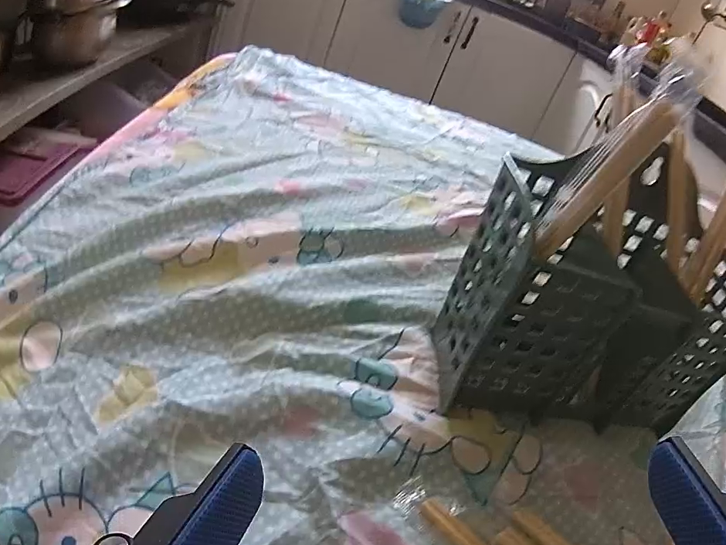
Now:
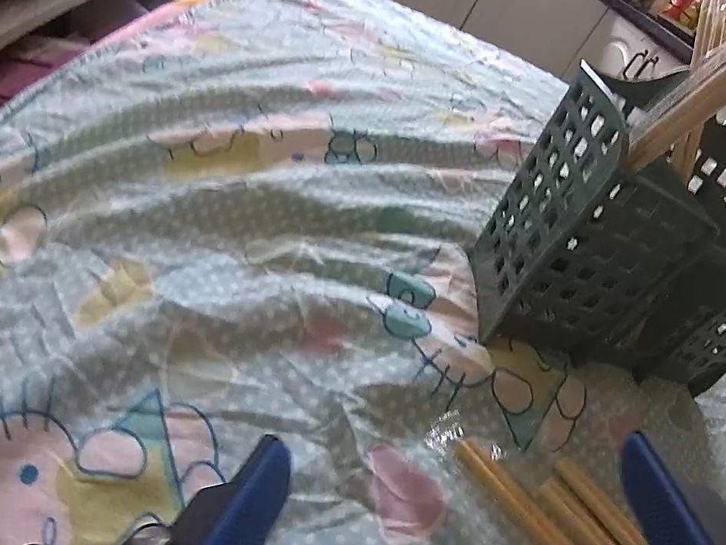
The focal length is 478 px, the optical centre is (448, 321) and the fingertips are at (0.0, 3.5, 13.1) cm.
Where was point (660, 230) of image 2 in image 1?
[584, 302]
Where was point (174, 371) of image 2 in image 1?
[181, 457]
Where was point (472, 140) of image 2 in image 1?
[432, 222]
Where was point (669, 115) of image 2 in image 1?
[569, 204]
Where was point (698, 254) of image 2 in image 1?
[625, 316]
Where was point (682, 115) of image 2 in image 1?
[580, 203]
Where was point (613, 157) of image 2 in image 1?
[525, 247]
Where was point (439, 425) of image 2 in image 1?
[404, 489]
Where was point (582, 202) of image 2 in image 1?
[506, 289]
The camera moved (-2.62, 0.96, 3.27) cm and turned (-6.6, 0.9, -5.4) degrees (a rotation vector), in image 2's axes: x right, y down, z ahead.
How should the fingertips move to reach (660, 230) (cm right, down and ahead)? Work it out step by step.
Match in image 1: (584, 302)
Lens distortion: too large to triangulate
Depth by eye ≈ 18.0 cm
Right of the camera ≈ 8.7 cm
Down from the camera ≈ -3.7 cm
Offset = (right, down, depth) - fingertips = (8.7, -3.7, 18.0) - (0.0, 3.5, 13.1) = (8.7, -7.2, 4.9) cm
Between the fingers? no
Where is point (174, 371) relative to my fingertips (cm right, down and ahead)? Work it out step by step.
Match in image 1: (181, 457)
Lens distortion: too large to triangulate
Depth by eye ≈ 14.5 cm
Right of the camera ≈ -9.5 cm
Down from the camera ≈ 1.7 cm
Offset = (right, down, depth) - fingertips = (-9.5, 1.7, 14.5) - (0.0, 3.5, 13.1) = (-9.5, -1.8, 1.4) cm
Between the fingers? no
